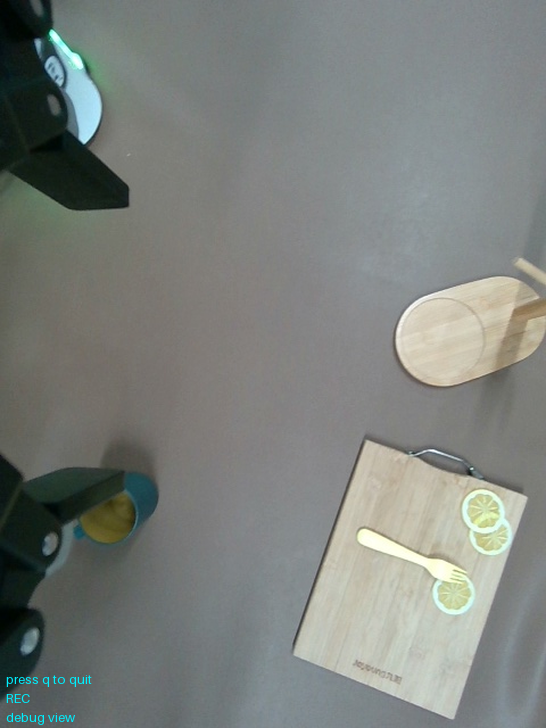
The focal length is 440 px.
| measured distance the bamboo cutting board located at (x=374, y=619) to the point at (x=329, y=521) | 14.8 centimeters |
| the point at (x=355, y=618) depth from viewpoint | 62.8 centimeters |
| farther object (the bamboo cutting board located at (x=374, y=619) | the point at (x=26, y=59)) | the bamboo cutting board located at (x=374, y=619) |
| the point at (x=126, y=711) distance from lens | 66.3 centimeters |
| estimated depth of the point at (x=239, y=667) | 65.4 centimeters |
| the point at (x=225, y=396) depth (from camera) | 67.2 centimeters |
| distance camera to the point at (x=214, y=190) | 68.8 centimeters |
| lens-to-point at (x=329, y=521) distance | 65.3 centimeters |
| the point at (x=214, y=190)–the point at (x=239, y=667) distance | 72.7 centimeters |
